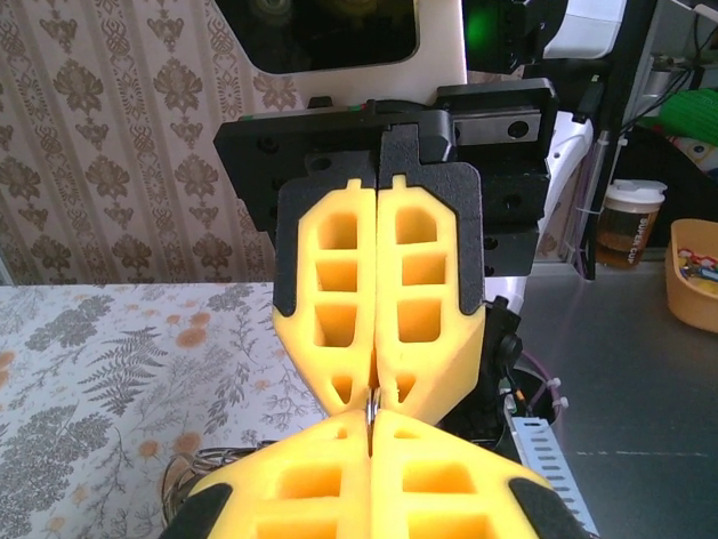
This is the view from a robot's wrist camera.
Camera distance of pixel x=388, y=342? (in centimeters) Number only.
10.1
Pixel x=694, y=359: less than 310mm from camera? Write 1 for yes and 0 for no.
0
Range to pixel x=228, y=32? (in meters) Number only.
0.588
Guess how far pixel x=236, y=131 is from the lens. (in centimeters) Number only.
13.1
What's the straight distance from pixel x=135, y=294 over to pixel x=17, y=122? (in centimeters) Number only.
30.0
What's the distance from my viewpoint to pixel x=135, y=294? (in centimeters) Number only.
70.4
